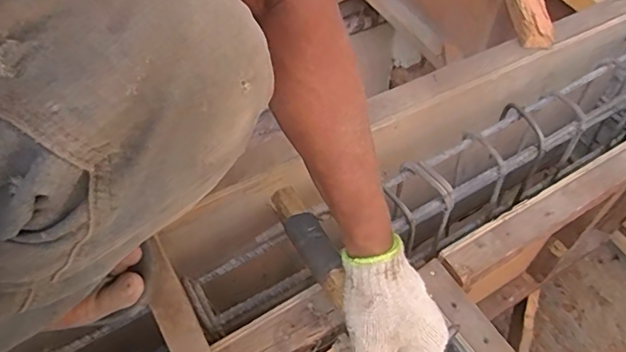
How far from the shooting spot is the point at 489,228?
0.672 meters

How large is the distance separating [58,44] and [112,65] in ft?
0.074

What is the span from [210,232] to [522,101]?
1.674ft

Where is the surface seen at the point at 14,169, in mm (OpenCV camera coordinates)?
(-128, -2, 224)

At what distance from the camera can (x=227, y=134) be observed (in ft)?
0.844

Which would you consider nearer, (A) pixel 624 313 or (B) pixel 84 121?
(B) pixel 84 121

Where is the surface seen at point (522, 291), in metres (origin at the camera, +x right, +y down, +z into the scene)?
(0.443, 0.243, 0.980)

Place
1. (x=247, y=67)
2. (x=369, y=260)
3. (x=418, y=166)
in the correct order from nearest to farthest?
(x=247, y=67) → (x=369, y=260) → (x=418, y=166)

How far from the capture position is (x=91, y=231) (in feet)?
0.857

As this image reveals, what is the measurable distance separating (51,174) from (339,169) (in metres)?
0.218

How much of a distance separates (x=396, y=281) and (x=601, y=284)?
4.543 feet

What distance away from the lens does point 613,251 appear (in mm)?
1359

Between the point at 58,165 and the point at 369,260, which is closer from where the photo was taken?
the point at 58,165

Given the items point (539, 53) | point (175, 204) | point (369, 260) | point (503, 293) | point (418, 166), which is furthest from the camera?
point (503, 293)

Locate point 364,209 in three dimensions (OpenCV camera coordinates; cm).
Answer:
(4.2, 2.8, 38.9)

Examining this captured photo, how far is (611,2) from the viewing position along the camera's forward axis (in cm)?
82.4

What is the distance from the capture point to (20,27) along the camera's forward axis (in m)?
0.209

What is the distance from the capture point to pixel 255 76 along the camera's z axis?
0.837ft

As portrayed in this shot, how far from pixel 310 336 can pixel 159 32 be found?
338 mm

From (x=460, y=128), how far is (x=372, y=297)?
44.2cm

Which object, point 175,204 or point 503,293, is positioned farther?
point 503,293

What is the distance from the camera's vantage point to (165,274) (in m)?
0.487

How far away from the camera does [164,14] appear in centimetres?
21.6
